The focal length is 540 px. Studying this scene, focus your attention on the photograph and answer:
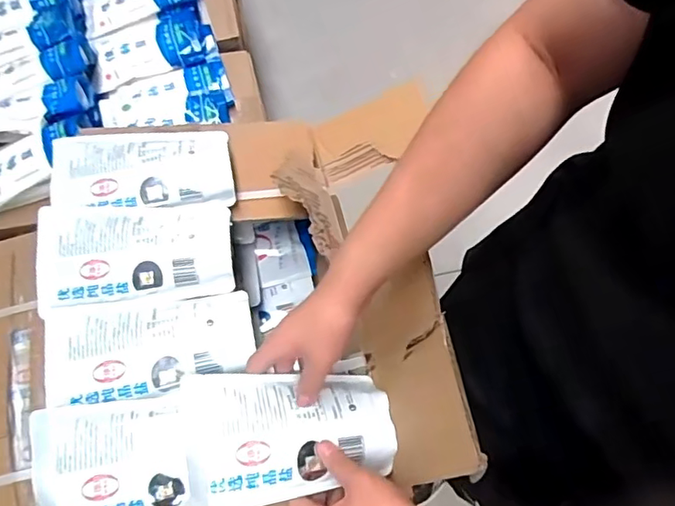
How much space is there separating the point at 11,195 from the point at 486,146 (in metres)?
0.706

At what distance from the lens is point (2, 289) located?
77.9cm

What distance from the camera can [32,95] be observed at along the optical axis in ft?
2.759

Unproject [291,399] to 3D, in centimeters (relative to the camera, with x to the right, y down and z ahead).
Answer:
(-4.4, 14.1, 52.2)

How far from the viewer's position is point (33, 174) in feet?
2.595

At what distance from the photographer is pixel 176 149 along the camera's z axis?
2.020 ft

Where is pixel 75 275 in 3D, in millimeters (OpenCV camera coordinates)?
(-270, 24, 560)

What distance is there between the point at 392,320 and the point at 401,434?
0.110 metres

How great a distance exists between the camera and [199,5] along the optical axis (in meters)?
0.980

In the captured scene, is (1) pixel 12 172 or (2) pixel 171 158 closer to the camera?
(2) pixel 171 158

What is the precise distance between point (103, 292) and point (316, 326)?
23.9cm

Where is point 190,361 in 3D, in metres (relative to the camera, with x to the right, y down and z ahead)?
(-0.144, 0.106, 0.532)

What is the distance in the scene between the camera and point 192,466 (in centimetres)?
46.9

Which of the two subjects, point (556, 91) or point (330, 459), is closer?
point (556, 91)

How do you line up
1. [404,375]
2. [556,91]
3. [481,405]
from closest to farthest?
[556,91] < [481,405] < [404,375]

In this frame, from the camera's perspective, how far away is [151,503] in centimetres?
48.0

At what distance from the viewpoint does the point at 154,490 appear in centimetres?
47.8

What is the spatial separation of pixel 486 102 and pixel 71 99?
69.5 cm

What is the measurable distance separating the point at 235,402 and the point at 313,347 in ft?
0.302

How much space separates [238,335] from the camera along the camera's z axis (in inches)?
21.65

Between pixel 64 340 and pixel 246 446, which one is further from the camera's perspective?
pixel 64 340

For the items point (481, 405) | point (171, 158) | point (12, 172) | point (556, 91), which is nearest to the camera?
point (556, 91)

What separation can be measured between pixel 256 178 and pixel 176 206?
104 millimetres
